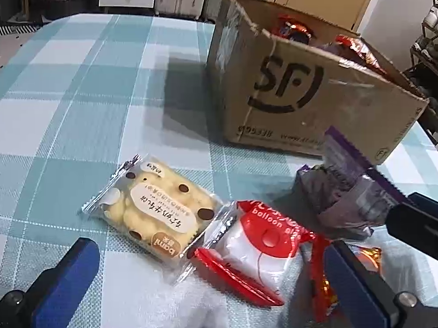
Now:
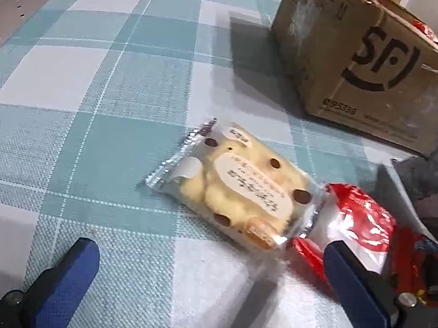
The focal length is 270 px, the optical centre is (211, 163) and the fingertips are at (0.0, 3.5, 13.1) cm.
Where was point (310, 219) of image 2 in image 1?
[216, 232]
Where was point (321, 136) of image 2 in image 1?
[241, 160]
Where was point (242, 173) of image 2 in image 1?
[153, 198]
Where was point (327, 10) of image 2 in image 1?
[236, 45]
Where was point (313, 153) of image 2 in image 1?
[231, 175]
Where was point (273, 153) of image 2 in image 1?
[184, 179]
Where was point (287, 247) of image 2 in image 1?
[189, 256]
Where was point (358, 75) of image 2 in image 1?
[265, 101]
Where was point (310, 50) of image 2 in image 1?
[226, 83]
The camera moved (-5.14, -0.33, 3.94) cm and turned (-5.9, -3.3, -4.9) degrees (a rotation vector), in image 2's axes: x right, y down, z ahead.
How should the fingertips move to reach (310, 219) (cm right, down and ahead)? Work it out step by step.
Match in image 1: (216, 232)
Lens distortion: too large to triangulate
Depth by eye ≈ 15.5 cm
Right of the camera ≈ 6.1 cm
Down from the camera ≈ 3.5 cm
Offset = (right, down, depth) − fingertips = (6.1, 3.5, 15.5) − (0.0, 3.5, 13.1) = (6.1, 0.0, 2.4) cm
Between the fingers? no
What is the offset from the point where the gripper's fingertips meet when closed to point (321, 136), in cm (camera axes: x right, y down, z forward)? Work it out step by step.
Match in image 1: (241, 160)
Lens distortion: too large to triangulate
Depth by eye ≈ 22.7 cm
Right of the camera ≈ 9.9 cm
Down from the camera ≈ -2.3 cm
Offset = (right, down, depth) − fingertips = (9.9, -2.3, 22.7) − (0.0, 3.5, 13.1) = (9.9, -5.8, 9.6) cm
Between the fingers? no
